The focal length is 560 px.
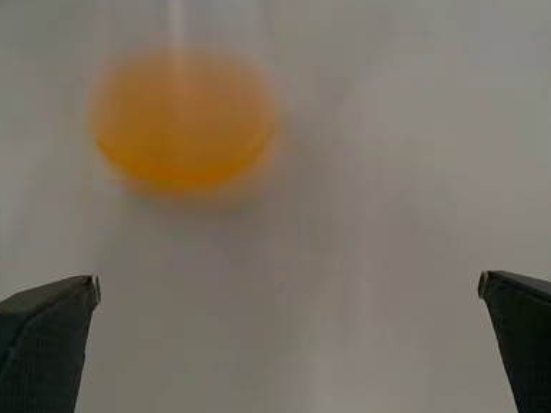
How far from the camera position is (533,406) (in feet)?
0.270

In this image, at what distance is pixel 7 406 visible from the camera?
0.063 metres

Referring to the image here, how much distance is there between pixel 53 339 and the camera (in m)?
0.077

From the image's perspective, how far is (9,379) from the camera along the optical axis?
6.4 centimetres

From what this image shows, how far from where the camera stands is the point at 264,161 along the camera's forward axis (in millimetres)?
239

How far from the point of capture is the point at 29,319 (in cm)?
7.2

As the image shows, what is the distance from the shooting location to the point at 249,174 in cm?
23.4

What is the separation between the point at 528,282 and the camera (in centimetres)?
8.9
